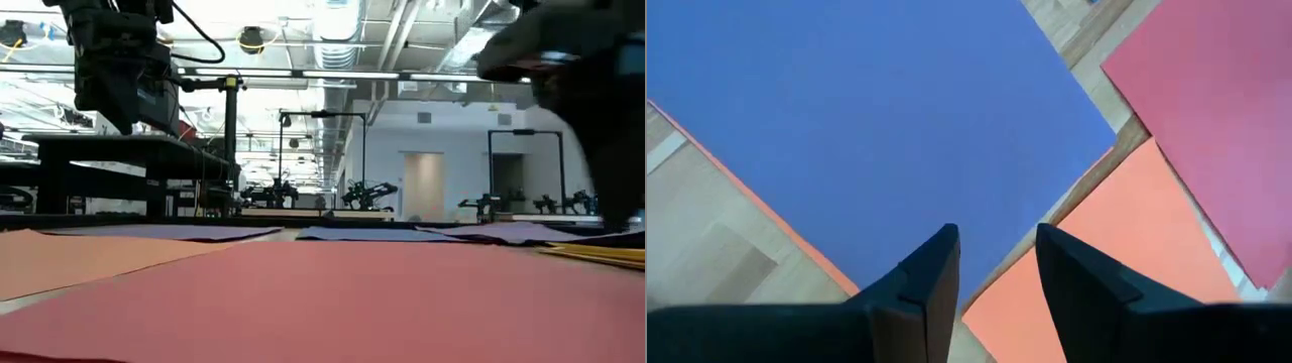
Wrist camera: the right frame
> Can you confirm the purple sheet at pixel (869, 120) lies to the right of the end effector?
No
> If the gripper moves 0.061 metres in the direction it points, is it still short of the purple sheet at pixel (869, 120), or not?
Yes
